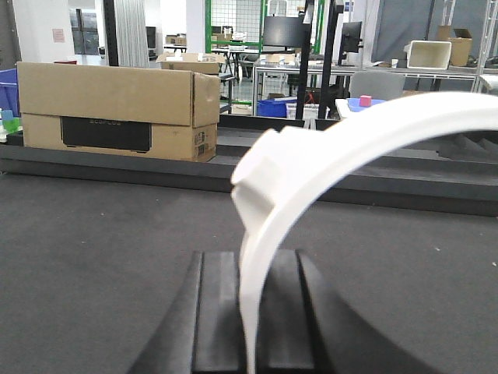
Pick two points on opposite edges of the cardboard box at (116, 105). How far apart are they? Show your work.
Physical size ≈ 22.5 cm
Edge pixels: (113, 154), (120, 67)
Apparent size = √((120 - 113)² + (154 - 67)²) = 87 px
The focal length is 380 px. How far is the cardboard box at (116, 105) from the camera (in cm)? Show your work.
Depth = focal length × physical size / apparent size = 380 × 22.5 / 87 = 98.3 cm
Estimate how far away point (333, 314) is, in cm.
8.0
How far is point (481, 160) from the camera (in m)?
1.354
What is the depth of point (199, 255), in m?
0.102
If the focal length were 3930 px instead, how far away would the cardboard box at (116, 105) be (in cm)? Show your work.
Depth = focal length × physical size / apparent size = 3930 × 22.5 / 87 = 1016.4 cm
